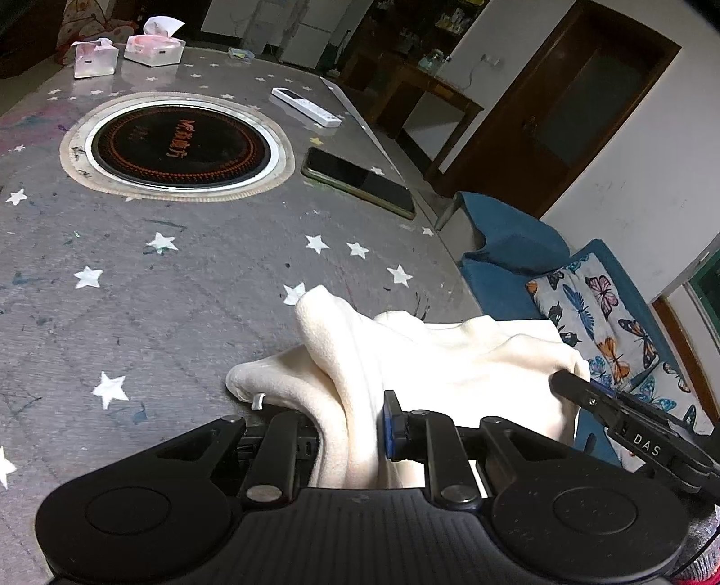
**Question:** So which is further, the point at 497,163 or the point at 549,418? Tell me briefly.
**Answer:** I'd go with the point at 497,163.

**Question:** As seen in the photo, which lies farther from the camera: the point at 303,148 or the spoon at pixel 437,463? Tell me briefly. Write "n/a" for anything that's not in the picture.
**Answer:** n/a

**Question:** Locate the grey star-print table with one point. Write "n/a" for anything that's not in the picture.
**Answer:** 180,270

**Question:** How far off is the point at 463,38 from whoever took this picture? Tell me briefly.
**Answer:** Around 201.4 centimetres.

**Question:** Give a pixel on a cream garment, and its distance along the optical axis in centimetres. Write "n/a" for anything that's not in the picture.
**Answer:** 432,356, 21.8 centimetres

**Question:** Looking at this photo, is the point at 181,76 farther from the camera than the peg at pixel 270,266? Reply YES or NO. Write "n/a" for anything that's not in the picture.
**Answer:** n/a

